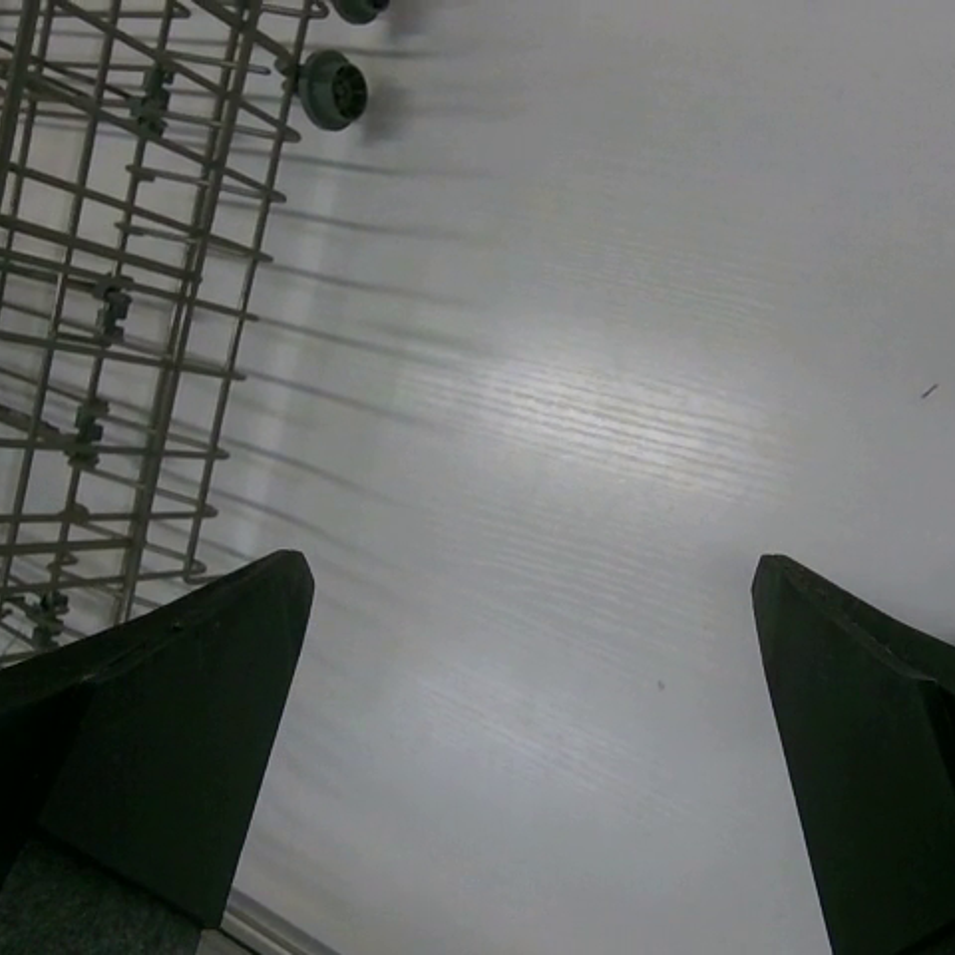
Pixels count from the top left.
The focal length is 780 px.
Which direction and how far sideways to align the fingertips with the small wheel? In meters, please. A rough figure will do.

Left by 0.10 metres.

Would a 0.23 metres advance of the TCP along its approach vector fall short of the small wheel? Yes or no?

Yes.

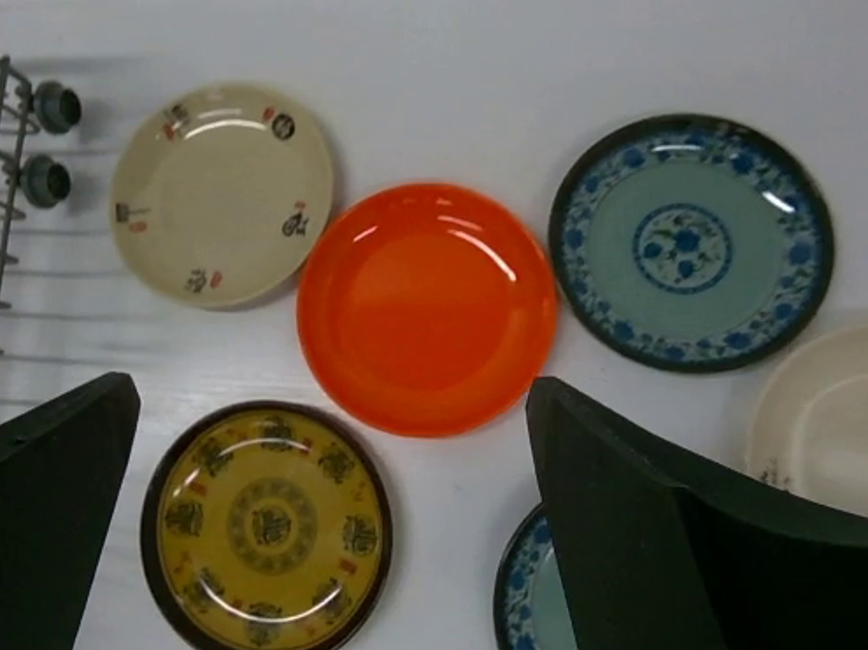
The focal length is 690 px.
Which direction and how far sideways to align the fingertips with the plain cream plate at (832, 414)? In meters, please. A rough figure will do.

Right by 0.26 metres.

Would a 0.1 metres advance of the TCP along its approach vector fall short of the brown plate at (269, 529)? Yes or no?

No.

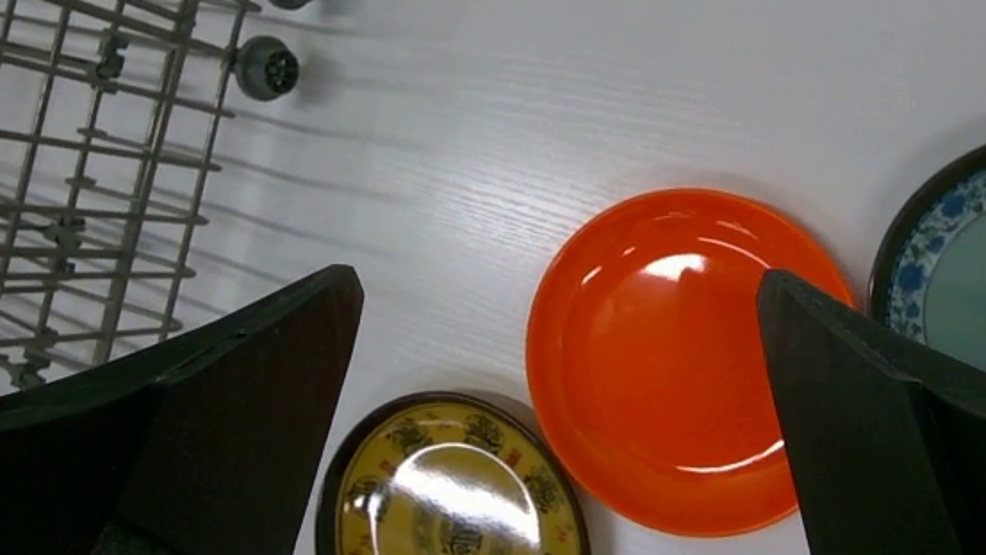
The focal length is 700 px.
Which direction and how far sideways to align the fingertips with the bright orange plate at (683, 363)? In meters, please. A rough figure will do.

Right by 0.05 metres.

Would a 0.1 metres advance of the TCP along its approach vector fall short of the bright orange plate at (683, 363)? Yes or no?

No.

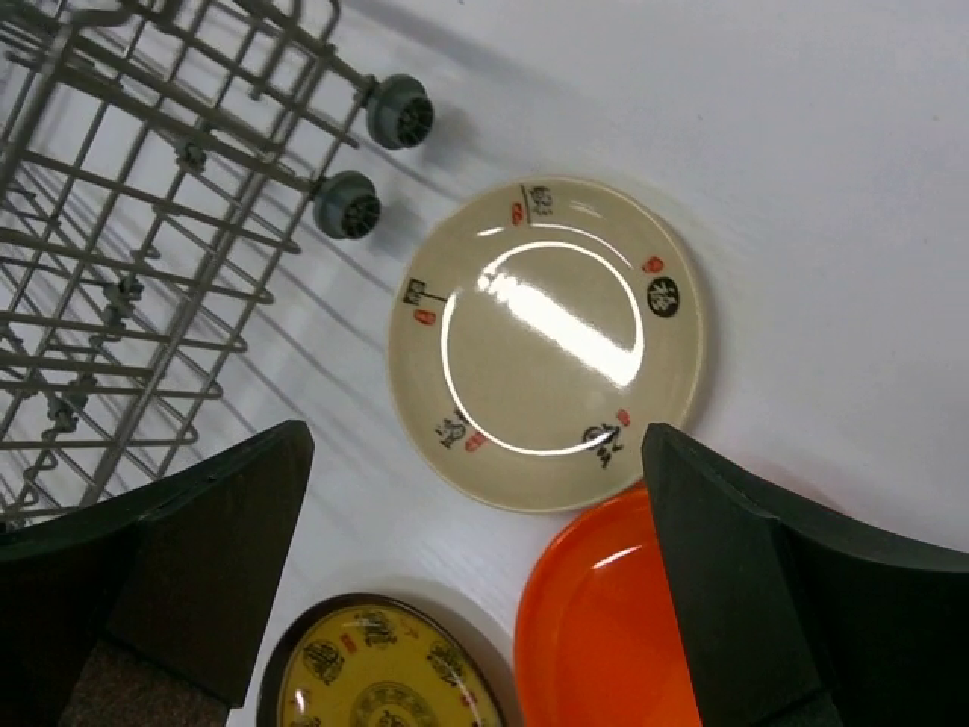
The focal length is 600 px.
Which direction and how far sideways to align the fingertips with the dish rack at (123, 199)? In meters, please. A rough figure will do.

Left by 0.26 metres.

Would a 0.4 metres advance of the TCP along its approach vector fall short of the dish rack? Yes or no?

No.

